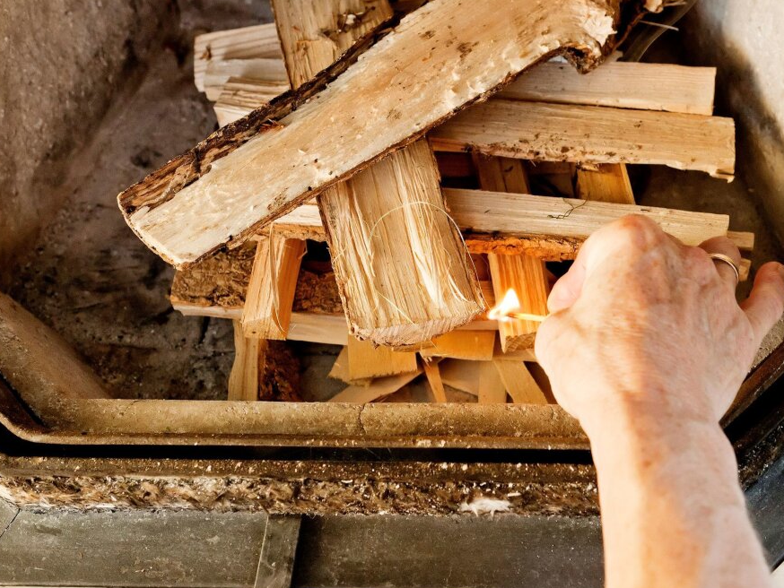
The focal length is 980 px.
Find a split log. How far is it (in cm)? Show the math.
Pixel: (479, 229)
Edges: (174, 281), (745, 233)
Span in the image = √((745 - 174)² + (281 - 233)²) = 573 px
Physical span ≈ 28.5 cm
Distance from the camera = focal length × physical span / span in the image = 980 × 28.5 / 573 = 48.7 cm
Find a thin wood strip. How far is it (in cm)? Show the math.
Pixel: (544, 87)
Edges: (207, 90), (711, 83)
Span in the image = √((711 - 207)² + (90 - 83)²) = 504 px
Physical span ≈ 26.1 cm
Distance from the camera = focal length × physical span / span in the image = 980 × 26.1 / 504 = 50.8 cm
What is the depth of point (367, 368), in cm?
53.9
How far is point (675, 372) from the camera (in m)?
0.351
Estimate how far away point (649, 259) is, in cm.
37.3
